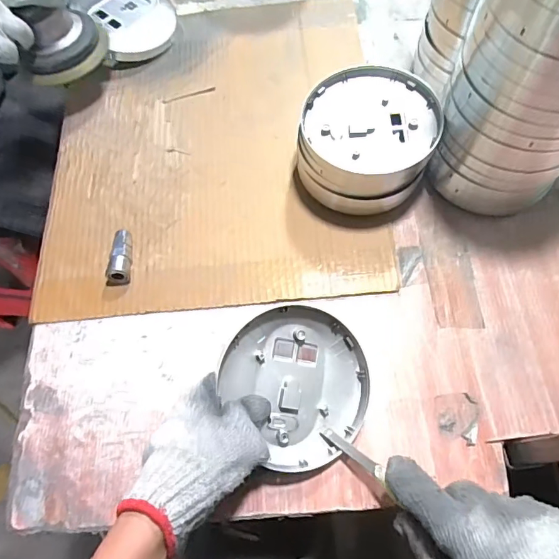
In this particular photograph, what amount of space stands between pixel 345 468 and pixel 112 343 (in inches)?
9.89

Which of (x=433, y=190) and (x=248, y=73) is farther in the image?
(x=248, y=73)

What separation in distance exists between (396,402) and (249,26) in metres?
0.515

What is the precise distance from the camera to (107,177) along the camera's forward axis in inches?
20.62

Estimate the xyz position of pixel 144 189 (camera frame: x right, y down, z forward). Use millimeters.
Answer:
(-152, -102, 515)

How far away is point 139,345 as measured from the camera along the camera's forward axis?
44.8 centimetres

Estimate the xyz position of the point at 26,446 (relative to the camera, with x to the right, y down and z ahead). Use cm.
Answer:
(-22.9, 15.1, 41.4)

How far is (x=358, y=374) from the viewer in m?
0.416

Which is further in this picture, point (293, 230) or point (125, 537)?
point (293, 230)

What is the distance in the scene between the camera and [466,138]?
43.1 centimetres

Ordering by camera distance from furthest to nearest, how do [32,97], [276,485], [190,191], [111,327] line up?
[32,97], [190,191], [111,327], [276,485]

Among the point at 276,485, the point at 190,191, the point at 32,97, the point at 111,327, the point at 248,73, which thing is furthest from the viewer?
the point at 32,97

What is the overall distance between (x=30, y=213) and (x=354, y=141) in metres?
0.481

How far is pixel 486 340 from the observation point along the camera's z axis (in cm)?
43.3

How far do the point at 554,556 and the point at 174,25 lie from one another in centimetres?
68.2

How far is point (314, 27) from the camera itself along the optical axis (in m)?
0.607

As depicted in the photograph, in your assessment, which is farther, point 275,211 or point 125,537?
point 275,211

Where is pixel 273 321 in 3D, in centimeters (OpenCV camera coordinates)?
(-0.5, 3.7, 39.8)

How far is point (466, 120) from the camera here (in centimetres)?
41.4

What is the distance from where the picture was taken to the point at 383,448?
1.314 ft

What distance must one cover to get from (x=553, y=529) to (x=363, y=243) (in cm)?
28.5

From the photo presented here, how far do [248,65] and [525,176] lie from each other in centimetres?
35.6

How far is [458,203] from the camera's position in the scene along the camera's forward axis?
0.483 m
